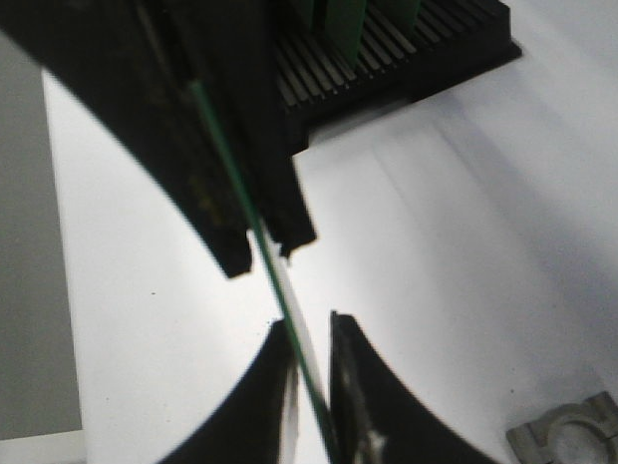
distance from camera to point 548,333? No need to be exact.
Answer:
Roughly 27 cm
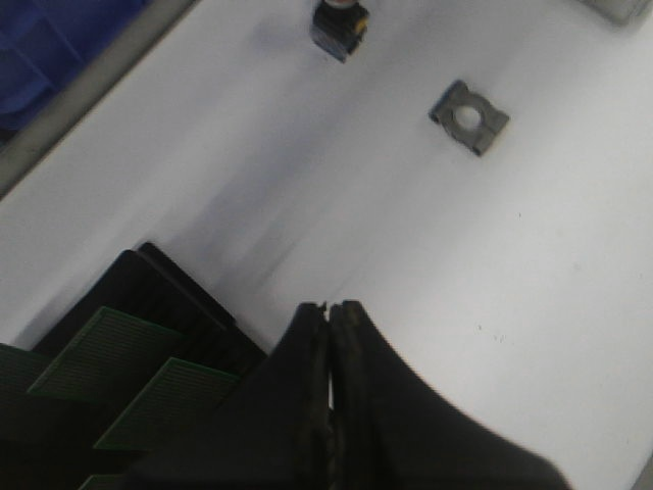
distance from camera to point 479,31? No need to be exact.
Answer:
Roughly 43 cm
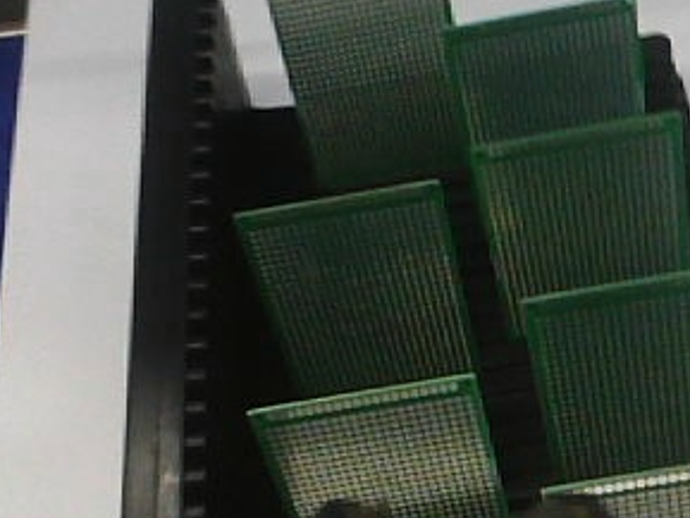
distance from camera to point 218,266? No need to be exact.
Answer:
Roughly 34 cm
